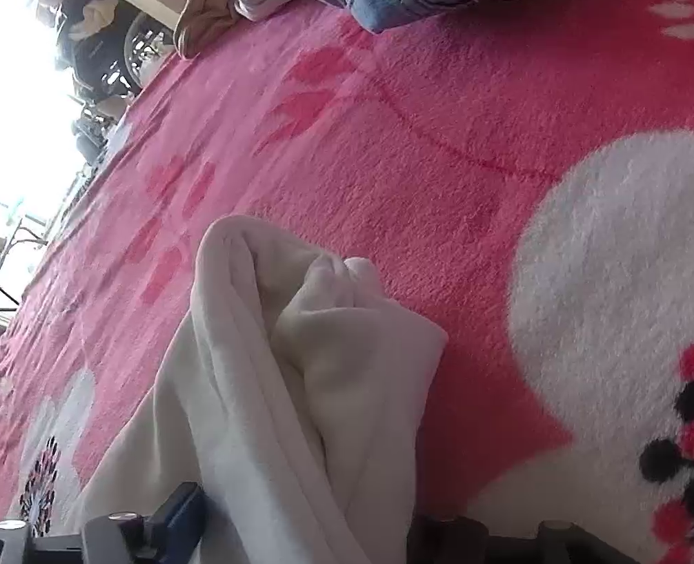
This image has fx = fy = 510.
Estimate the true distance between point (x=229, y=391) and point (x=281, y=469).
2.0 centimetres
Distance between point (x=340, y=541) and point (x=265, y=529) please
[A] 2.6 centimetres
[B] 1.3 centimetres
B
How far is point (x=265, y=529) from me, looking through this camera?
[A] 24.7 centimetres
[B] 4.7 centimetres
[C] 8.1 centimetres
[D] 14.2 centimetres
C
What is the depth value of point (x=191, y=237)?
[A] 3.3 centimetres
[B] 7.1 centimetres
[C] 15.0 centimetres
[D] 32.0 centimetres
D
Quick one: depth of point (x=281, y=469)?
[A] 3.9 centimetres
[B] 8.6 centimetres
B
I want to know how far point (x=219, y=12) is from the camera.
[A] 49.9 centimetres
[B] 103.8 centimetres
A
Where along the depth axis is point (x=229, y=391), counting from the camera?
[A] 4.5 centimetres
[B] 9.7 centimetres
B
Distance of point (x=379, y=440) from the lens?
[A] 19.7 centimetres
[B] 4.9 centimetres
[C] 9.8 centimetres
C
